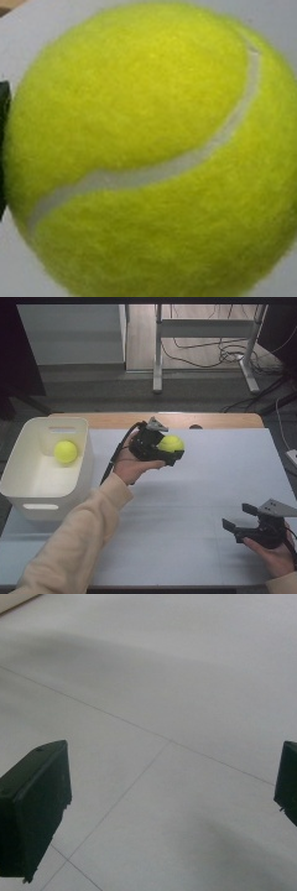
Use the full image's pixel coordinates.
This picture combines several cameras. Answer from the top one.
### What's the distance from my viewpoint to the ball at (159,155)?
(a) 3.9 cm
(b) 2.0 cm
(c) 1.0 cm
(d) 7.6 cm
d

### How far would I have to move to get from the ball at (159,155) to the spot at pixel (36,86) in a straight line?
(a) 1.7 cm
(b) 3.3 cm
b

### Camera-to-spot at pixel (143,145) range?
(a) 3.6 cm
(b) 16.2 cm
(c) 1.7 cm
(d) 7.6 cm
d

### What distance is the spot at pixel (262,161) from the camera at?
(a) 15.1 cm
(b) 8.0 cm
b

### What's the distance from my viewpoint to the spot at pixel (120,194)?
(a) 32.4 cm
(b) 3.8 cm
(c) 15.8 cm
(d) 7.7 cm
d

